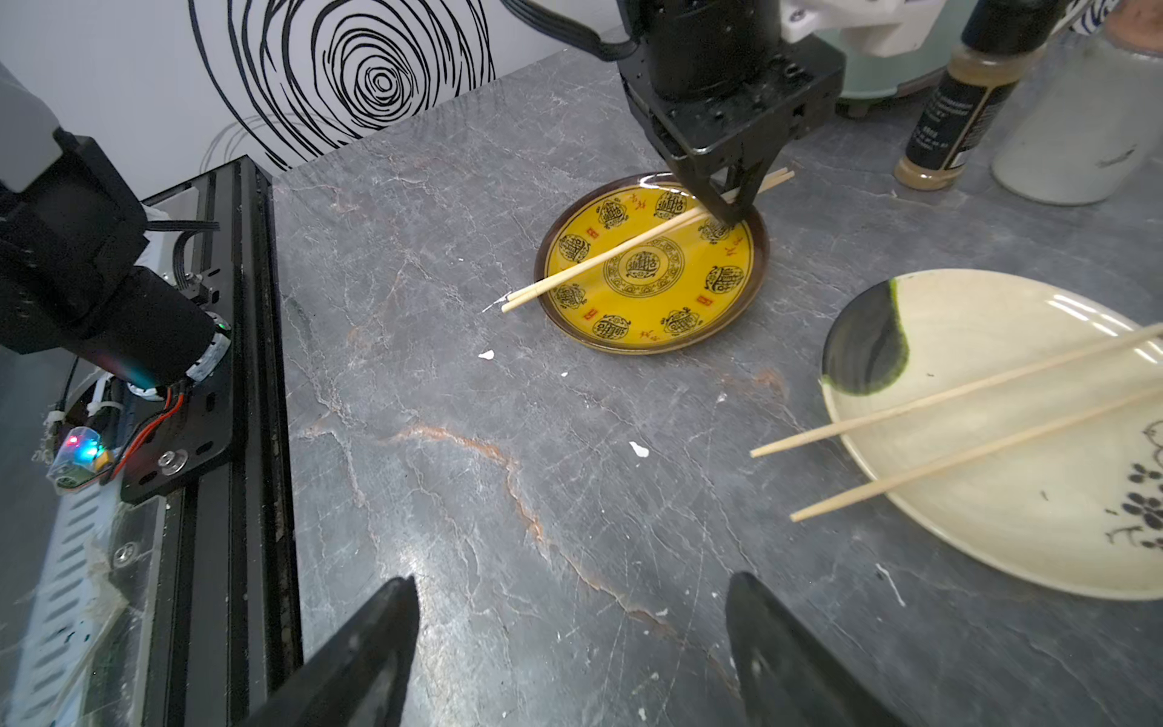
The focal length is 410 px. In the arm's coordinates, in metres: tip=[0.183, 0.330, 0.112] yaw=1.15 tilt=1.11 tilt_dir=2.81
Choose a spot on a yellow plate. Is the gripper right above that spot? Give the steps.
Yellow plate: pixel (655, 322)
Going straight down, the gripper lands at: (609, 637)
Gap right in the picture ≈ 0.037 m
Gap up in the picture ≈ 0.156 m
Picture right, in the arm's axes = (cos(yaw), sin(yaw)) = (cos(1.15), sin(1.15)) = (0.408, 0.913)
Picture up, in the arm's axes = (-sin(yaw), cos(yaw)) = (-0.913, 0.408)
Move = gap right × picture right + gap up × picture up = 0.037 × (0.408, 0.913) + 0.156 × (-0.913, 0.408) = (-0.127, 0.097) m
New position = tip + move = (0.183, 0.330) + (-0.127, 0.097) = (0.056, 0.427) m
Length of the move = √((-0.127)² + 0.097²) = 0.160 m
Lined up (within 0.02 m)? 0.160 ≥ 0.02, so no
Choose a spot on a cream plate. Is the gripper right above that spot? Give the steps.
Cream plate: pixel (1007, 328)
Going straight down, the gripper lands at: (609, 637)
Gap right in the picture ≈ 0.214 m
Gap up in the picture ≈ 0.126 m
Picture right, in the arm's axes = (cos(yaw), sin(yaw)) = (cos(1.15), sin(1.15)) = (0.408, 0.913)
Picture up, in the arm's axes = (-sin(yaw), cos(yaw)) = (-0.913, 0.408)
Move = gap right × picture right + gap up × picture up = 0.214 × (0.408, 0.913) + 0.126 × (-0.913, 0.408) = (-0.028, 0.247) m
New position = tip + move = (0.183, 0.330) + (-0.028, 0.247) = (0.155, 0.577) m
Length of the move = √((-0.028)² + 0.247²) = 0.249 m
Lined up (within 0.02 m)? 0.249 ≥ 0.02, so no
